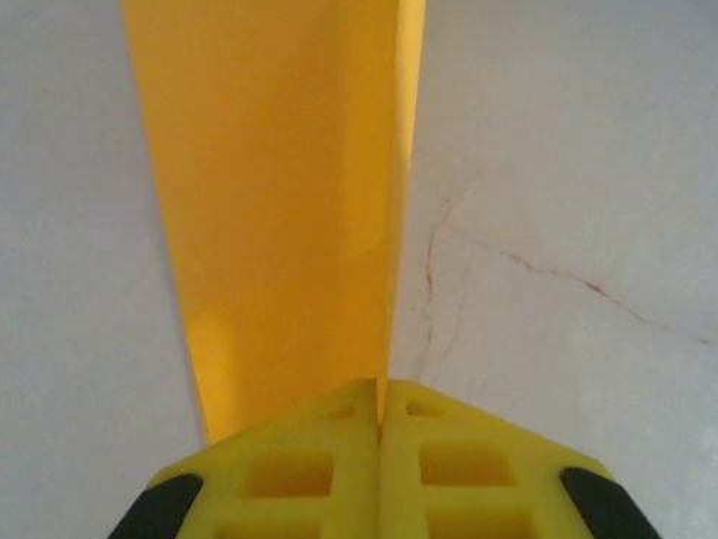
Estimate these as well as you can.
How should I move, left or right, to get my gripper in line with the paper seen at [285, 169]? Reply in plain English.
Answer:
Easy: left.
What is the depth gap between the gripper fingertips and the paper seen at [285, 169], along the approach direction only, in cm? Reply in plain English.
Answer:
4.9 centimeters more.
